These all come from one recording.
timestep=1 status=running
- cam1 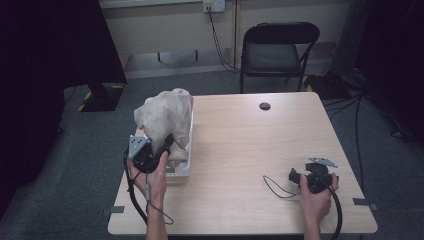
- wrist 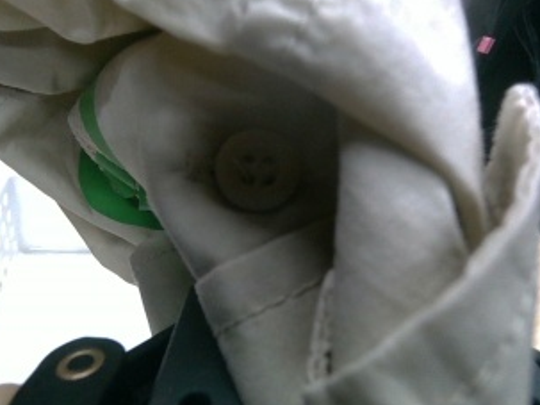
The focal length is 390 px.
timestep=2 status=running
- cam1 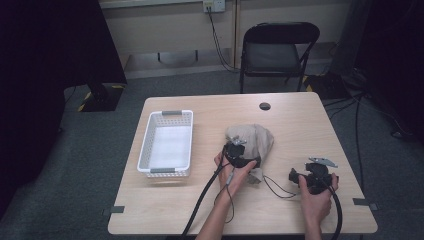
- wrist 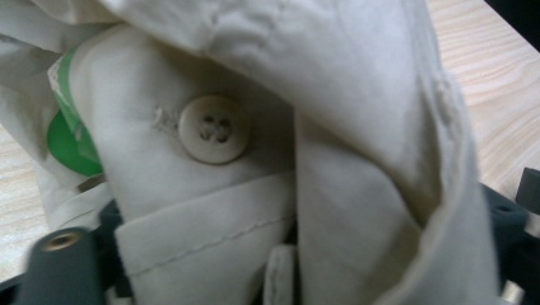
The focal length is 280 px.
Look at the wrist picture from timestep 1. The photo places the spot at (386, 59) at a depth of 5.9 centimetres.
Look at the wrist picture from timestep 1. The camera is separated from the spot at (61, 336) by 26.8 centimetres.
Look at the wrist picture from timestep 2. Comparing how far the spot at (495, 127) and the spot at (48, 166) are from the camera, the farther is the spot at (495, 127).
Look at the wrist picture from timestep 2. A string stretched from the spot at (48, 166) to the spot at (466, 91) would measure 26.3 centimetres.
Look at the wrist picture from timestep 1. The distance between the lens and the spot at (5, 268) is 28.5 centimetres.
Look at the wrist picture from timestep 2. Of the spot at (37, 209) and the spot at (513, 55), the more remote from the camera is the spot at (513, 55).
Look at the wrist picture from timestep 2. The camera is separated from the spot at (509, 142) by 19.9 centimetres.
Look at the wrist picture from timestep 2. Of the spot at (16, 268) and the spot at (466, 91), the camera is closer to the spot at (16, 268).
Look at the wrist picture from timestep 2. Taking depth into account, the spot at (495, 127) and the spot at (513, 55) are 12.2 centimetres apart.
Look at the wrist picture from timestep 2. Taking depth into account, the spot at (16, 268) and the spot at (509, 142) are 27.8 centimetres apart.
